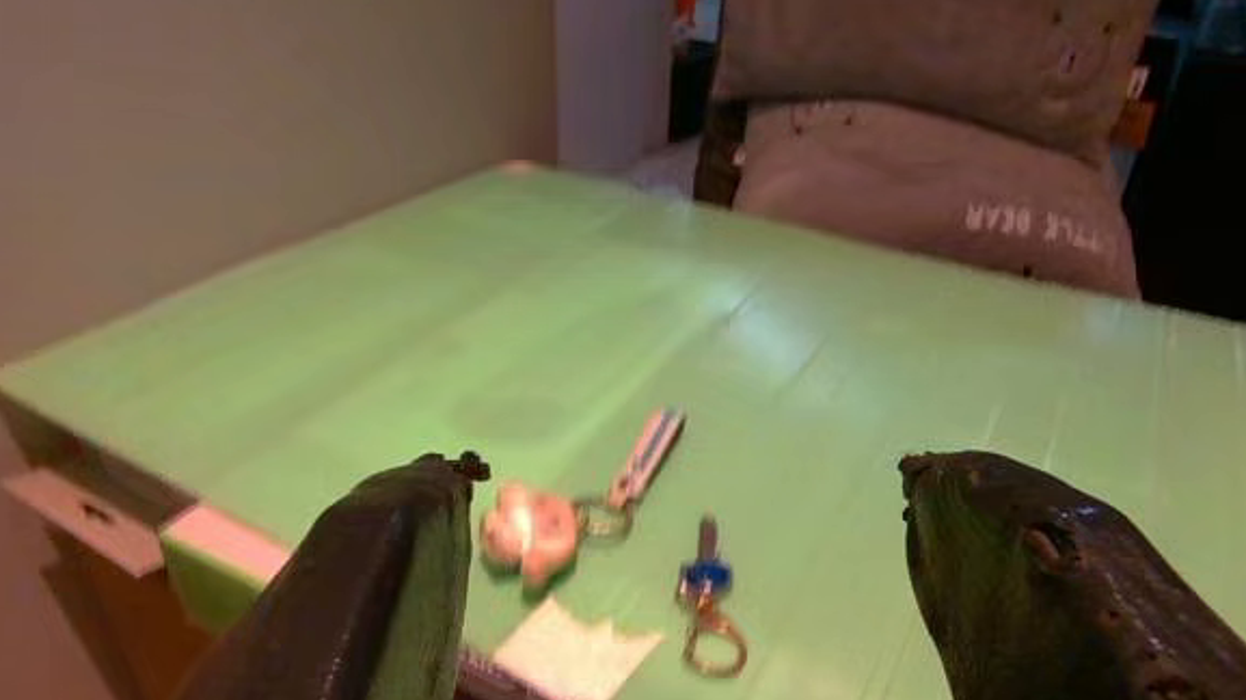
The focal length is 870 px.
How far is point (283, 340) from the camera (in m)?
0.501
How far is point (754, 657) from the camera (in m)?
0.321
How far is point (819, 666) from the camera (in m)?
0.318
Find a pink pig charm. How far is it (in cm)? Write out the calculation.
Location: (532, 526)
Edges: (496, 504), (568, 562)
Size in pixels = sqrt((568 - 496)^2 + (562 - 504)^2) = 92 px
True size: about 3.8 cm
Distance = focal length * true size / size in pixels = 870 * 3.8 / 92 = 35.9 cm
